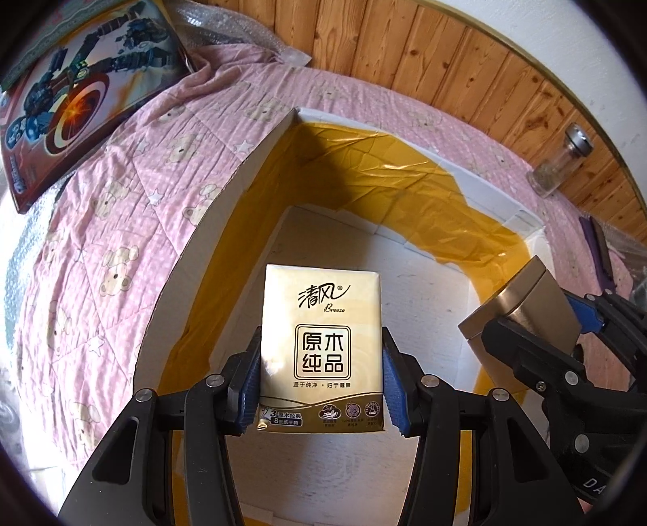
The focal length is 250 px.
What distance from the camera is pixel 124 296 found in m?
0.196

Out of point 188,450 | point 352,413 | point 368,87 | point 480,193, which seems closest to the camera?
point 188,450

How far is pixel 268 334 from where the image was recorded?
9.7 cm

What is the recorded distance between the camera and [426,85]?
0.370m

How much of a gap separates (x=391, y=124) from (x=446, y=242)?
0.804 feet

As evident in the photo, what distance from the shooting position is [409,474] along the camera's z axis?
0.538 feet

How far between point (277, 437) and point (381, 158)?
0.234 metres

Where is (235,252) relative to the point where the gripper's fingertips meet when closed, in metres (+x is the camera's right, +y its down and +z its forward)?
(-0.056, -0.045, 0.028)

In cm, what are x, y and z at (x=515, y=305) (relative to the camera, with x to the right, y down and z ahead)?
(8.3, 1.6, 8.1)

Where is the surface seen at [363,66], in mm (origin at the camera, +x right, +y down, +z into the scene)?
(88, -412, 383)

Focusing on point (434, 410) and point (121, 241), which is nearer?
point (434, 410)

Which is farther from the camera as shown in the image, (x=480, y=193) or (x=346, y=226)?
(x=346, y=226)

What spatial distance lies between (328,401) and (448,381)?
0.585ft

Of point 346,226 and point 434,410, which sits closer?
point 434,410

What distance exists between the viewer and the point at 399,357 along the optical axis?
0.301 ft

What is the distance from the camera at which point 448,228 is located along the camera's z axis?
203mm

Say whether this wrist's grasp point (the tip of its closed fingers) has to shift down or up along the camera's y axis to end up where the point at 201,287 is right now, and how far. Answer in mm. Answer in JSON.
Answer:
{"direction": "up", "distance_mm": 24}

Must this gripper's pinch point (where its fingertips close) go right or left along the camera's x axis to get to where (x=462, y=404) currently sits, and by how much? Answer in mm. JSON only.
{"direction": "right", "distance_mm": 49}

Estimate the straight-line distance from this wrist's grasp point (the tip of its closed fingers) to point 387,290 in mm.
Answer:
121

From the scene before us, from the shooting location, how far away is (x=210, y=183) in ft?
0.845

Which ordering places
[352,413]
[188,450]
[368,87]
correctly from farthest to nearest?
[368,87]
[352,413]
[188,450]

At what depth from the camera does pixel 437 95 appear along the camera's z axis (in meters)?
0.380

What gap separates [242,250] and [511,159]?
55.0cm

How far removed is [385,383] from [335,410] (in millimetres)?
23

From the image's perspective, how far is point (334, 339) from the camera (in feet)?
0.320

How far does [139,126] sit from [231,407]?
1.441 feet

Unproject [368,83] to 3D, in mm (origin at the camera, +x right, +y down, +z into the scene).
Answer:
(97, -373, 397)
